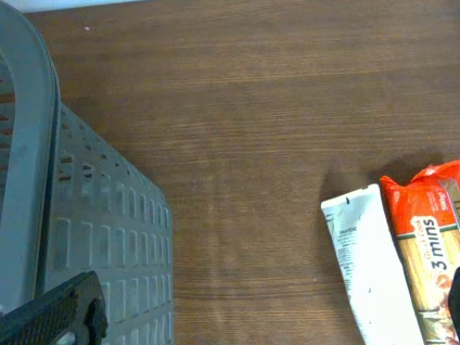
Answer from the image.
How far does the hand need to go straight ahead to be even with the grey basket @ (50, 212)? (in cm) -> 5.3 cm
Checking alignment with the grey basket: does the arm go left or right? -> Left
